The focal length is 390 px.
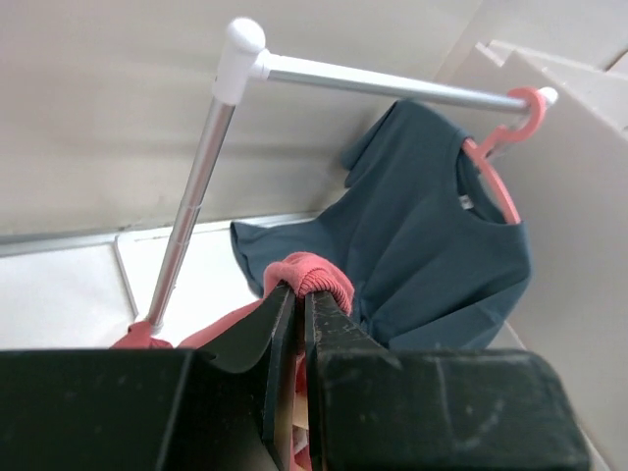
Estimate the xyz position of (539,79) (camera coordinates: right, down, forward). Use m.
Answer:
(0.393, -0.285, 0.672)

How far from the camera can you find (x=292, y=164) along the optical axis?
2.697 feet

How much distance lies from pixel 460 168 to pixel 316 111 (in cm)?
28.4

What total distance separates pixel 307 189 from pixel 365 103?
9.71 inches

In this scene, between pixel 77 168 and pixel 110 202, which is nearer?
pixel 77 168

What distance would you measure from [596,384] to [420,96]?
623 mm

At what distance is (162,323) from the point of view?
60.8 centimetres

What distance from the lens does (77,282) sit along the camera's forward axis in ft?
2.042

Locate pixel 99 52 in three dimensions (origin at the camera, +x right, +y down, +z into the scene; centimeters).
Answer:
(-26.7, -23.1, 46.6)

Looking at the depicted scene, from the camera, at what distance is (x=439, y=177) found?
26.40 inches

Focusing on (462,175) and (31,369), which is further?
(462,175)

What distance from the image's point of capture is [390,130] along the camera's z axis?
0.759 metres

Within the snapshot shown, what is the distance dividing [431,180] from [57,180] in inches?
24.13

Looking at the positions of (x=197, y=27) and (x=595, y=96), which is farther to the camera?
(x=595, y=96)

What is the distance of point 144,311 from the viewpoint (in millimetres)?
623

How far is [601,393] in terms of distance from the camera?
67.5cm

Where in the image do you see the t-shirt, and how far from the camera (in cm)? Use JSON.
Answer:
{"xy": [309, 273], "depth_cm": 13.2}

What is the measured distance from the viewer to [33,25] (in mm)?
414
